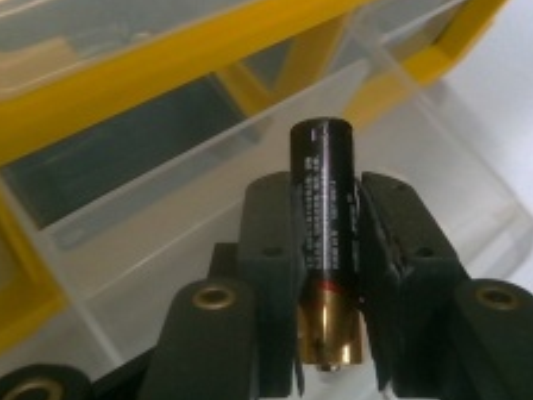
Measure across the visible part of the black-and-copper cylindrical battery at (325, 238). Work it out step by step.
True span ≈ 5.2 cm
Endpoints: (320, 119), (331, 369)
Apparent span = √((331 - 320)² + (369 - 119)²) = 250 px
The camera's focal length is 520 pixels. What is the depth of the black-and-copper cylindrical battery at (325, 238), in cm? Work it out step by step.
Depth = focal length × true span / apparent span = 520 × 5.2 / 250 = 10.8 cm
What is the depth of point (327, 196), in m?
0.10
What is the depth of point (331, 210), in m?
0.10
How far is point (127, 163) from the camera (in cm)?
23.7
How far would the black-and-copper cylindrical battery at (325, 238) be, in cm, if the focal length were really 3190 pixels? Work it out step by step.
Depth = focal length × true span / apparent span = 3190 × 5.2 / 250 = 66.4 cm
